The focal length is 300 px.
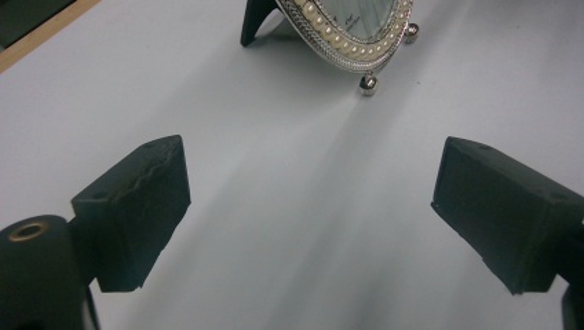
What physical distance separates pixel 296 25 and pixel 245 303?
0.441 ft

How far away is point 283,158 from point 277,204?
0.096ft

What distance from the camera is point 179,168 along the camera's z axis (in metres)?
0.09

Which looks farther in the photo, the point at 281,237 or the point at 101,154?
the point at 101,154

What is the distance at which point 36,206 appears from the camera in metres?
0.19

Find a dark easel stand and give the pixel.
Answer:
(258,21)

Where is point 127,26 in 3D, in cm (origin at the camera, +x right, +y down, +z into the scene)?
(-16.3, -13.7, 29.4)

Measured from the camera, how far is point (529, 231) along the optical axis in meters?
0.07

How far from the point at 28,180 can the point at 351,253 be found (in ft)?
0.72

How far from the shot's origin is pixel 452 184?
0.09 metres

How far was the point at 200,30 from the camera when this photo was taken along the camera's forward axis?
26.7 cm

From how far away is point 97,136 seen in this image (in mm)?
214

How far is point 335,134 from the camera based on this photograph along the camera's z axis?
17.9cm

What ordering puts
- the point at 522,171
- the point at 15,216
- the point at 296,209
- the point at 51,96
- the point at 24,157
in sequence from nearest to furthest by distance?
the point at 522,171, the point at 296,209, the point at 15,216, the point at 24,157, the point at 51,96

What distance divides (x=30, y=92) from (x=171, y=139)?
25.8 cm

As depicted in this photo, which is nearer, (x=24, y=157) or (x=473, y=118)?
(x=473, y=118)

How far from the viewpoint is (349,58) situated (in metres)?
0.17

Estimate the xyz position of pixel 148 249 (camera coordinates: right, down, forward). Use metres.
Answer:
(-0.036, 0.021, 0.075)
